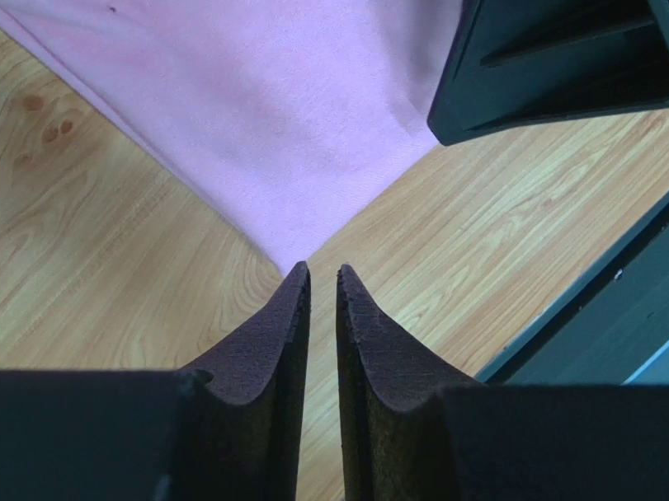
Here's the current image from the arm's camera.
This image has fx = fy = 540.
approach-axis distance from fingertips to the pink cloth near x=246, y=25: 2.8 in
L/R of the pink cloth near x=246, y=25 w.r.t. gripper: left
